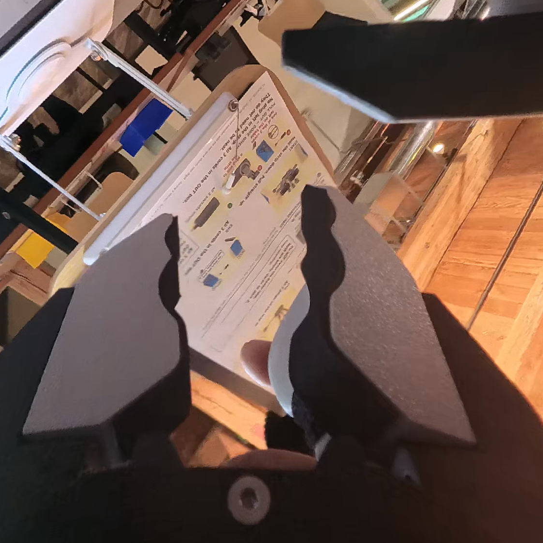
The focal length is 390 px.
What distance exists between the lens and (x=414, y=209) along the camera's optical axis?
13.903ft

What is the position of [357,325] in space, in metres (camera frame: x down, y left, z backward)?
(0.010, -0.017, -0.082)

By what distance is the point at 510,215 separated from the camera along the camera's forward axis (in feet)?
11.609

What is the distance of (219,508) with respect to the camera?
55 mm

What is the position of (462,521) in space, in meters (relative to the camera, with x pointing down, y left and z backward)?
(0.029, -0.023, -0.055)

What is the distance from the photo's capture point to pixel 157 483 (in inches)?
2.18

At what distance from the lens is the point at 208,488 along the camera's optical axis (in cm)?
5.5

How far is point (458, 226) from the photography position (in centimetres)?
386.5

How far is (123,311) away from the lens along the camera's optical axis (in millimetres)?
82

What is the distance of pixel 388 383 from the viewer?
0.073 metres

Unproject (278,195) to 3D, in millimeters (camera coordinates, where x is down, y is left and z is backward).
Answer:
(-100, -7, -475)

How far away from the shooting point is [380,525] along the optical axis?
0.054m
